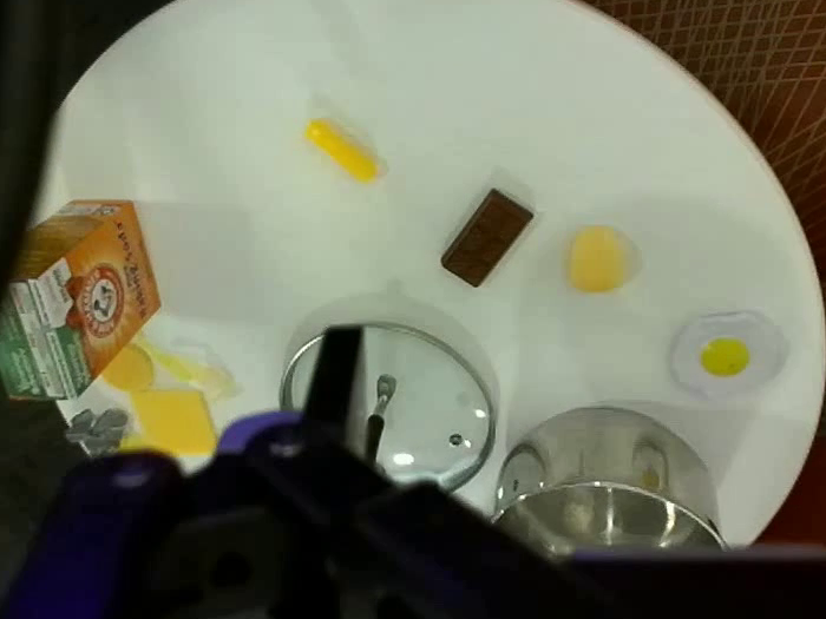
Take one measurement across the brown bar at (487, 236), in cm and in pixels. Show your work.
Actual size ≈ 6.7 cm
Edges: (458, 276), (514, 200)
Apparent size = √((514 - 458)² + (276 - 200)²) = 94 px
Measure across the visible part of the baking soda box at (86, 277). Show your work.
Actual size ≈ 13.7 cm
Edges: (0, 371), (138, 222)
Apparent size = √((138 - 0)² + (371 - 222)²) = 203 px
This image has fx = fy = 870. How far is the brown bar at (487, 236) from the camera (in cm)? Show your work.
Distance from the camera = focal length × actual size / apparent size = 870 × 6.7 / 94 = 62.0 cm
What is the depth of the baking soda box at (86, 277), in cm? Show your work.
Distance from the camera = focal length × actual size / apparent size = 870 × 13.7 / 203 = 58.7 cm
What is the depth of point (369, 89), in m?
0.55
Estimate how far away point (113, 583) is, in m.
0.09
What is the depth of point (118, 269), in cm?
60.6
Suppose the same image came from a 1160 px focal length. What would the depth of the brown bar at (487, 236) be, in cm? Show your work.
Distance from the camera = focal length × actual size / apparent size = 1160 × 6.7 / 94 = 82.7 cm
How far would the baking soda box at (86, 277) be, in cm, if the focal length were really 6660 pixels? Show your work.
Distance from the camera = focal length × actual size / apparent size = 6660 × 13.7 / 203 = 449.5 cm
